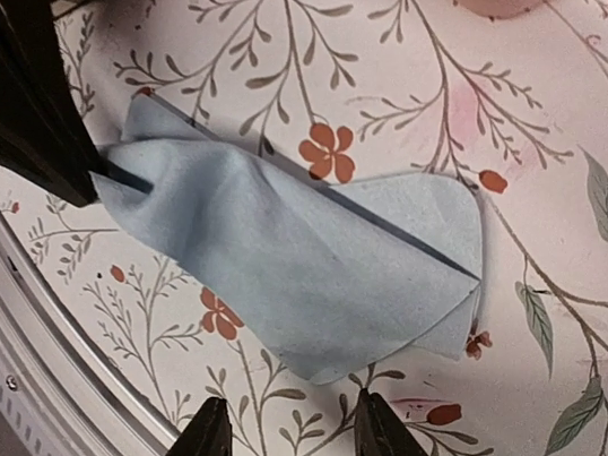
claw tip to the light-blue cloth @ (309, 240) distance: 2 inches.
